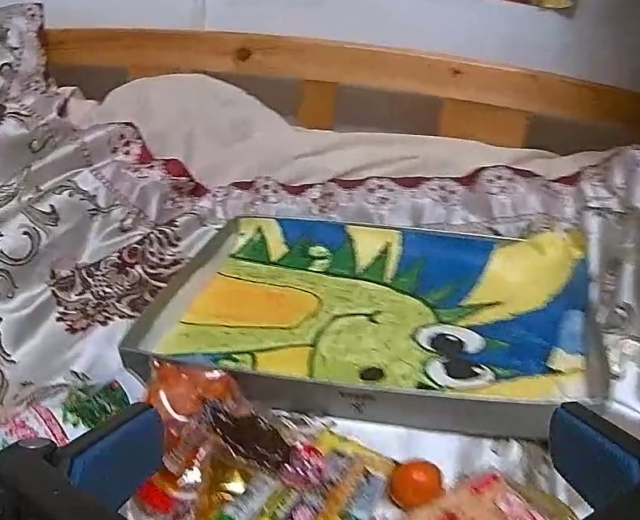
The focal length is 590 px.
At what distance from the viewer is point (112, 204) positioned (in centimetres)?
66.7

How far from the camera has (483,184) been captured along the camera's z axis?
66.3 centimetres

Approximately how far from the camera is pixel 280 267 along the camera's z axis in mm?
598

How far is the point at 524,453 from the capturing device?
1.216 ft

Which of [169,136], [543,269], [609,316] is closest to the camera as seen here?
[609,316]

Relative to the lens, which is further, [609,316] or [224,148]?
[224,148]

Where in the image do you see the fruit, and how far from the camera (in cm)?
(416, 482), 33.8 cm

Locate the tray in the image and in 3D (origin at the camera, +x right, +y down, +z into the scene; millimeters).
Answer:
[350,401], at (20, 93, 388)

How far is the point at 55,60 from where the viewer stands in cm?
81.5

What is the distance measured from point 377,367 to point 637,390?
20.7 centimetres

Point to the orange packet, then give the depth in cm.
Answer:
(190, 396), 35.8 cm

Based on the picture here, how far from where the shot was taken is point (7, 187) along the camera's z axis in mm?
601

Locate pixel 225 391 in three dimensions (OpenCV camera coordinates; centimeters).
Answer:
(-6.1, 8.3, 37.0)

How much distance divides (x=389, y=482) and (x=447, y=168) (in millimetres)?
444

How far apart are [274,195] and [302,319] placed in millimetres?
222

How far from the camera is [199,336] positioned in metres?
0.496

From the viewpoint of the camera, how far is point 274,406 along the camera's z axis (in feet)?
1.323

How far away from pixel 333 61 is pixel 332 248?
0.294 m

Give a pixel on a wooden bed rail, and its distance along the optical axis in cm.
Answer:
(350, 64), 76.0 cm

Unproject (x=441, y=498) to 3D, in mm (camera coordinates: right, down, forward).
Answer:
(71, 142, 330)

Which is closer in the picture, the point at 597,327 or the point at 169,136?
the point at 597,327
